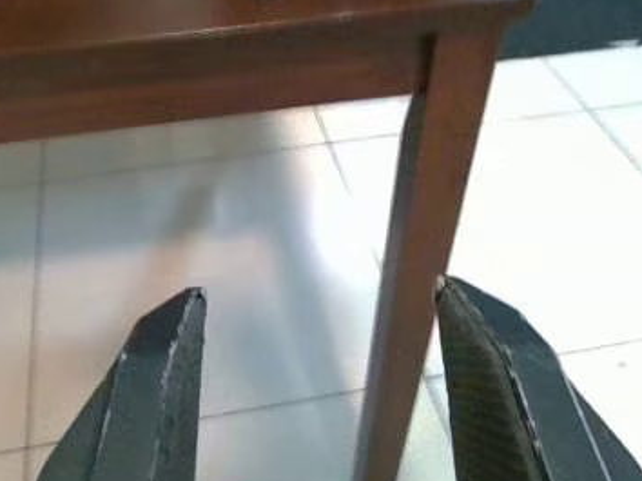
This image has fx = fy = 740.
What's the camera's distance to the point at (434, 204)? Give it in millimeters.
The point at (434, 204) has a depth from the camera of 532mm.

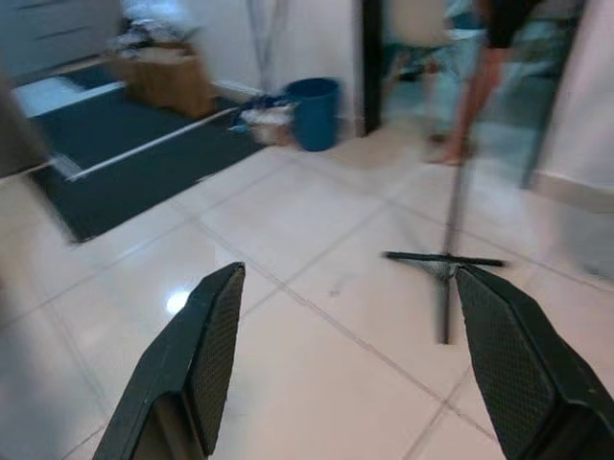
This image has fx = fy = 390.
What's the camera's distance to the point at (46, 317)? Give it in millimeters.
The point at (46, 317) has a depth from the camera of 1152mm.

